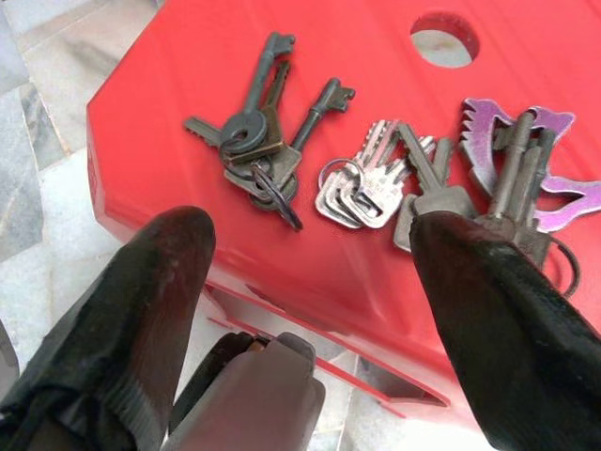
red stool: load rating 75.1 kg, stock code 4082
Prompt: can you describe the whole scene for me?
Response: a few bunches of metal keys are laid out on a bright red surface with a round hole in it, and one bunch has a purple piece with it. dark gripper fingers reach in from the bottom of the view. below the red surface there's a pale tiled floor with some grey patches.

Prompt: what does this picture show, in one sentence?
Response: a gripper's dark fingers hover over several bunches of keys lying on a red surface.

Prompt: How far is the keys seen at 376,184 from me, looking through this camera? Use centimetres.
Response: 13.6 centimeters

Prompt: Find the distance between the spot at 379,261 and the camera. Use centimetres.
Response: 13.2 centimeters

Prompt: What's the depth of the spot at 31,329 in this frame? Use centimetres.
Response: 58.3 centimeters

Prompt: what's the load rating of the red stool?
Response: 75.1 kg

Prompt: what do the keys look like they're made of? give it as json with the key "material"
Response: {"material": "metal"}

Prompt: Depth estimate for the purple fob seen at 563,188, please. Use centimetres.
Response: 13.4 centimeters

